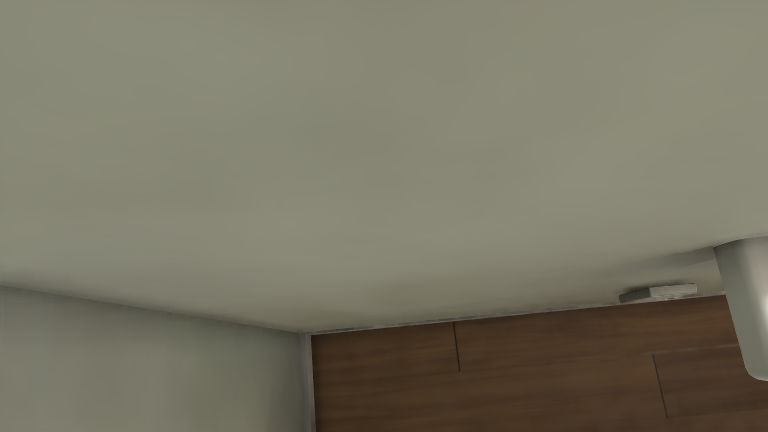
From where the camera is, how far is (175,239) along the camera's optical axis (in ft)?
0.753

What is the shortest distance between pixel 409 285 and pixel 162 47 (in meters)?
0.402

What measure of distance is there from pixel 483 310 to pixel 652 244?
2.017 ft

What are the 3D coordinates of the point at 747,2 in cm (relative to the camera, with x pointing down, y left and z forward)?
(-4.1, -7.1, 9.7)

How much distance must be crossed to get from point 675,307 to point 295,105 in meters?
1.287

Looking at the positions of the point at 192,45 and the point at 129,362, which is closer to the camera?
the point at 192,45

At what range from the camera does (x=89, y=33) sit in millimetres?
88

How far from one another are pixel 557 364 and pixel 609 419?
15.7 cm

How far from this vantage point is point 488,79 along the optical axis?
11.6 centimetres

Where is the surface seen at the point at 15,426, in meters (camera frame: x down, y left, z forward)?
(0.124, 0.217, 0.293)

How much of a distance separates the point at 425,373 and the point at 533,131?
42.47 inches

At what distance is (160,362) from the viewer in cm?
47.5

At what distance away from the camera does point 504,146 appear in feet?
0.515

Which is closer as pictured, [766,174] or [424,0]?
[424,0]

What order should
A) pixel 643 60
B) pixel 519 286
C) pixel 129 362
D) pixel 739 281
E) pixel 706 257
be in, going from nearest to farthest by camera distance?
pixel 643 60 < pixel 739 281 < pixel 129 362 < pixel 706 257 < pixel 519 286

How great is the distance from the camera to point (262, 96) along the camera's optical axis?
114 mm

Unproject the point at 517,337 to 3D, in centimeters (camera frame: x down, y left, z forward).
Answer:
(28.4, -31.2, 116.5)

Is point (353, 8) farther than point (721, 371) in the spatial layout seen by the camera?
No

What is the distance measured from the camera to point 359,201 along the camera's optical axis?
0.199 meters

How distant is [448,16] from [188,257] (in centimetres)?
22.0

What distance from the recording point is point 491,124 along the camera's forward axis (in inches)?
5.52

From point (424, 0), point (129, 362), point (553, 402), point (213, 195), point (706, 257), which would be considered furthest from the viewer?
point (553, 402)

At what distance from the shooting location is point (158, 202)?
0.582 ft
